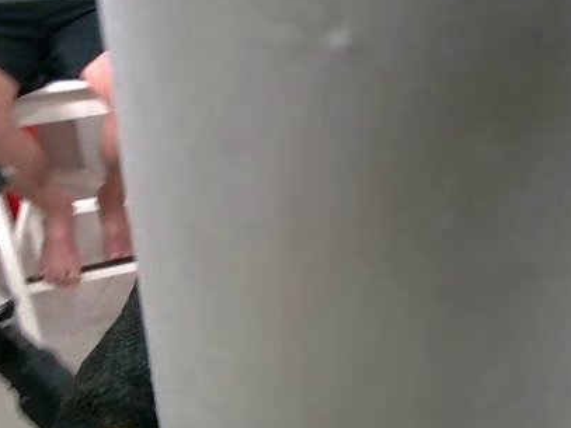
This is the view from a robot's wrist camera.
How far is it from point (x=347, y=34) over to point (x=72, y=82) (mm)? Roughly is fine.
about 977 millimeters
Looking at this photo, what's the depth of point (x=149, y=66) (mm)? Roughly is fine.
about 54 millimeters
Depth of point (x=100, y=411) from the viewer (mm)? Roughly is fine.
about 64 millimeters
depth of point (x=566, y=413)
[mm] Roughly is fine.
about 62 millimeters
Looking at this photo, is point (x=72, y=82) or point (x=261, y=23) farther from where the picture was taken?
point (x=72, y=82)
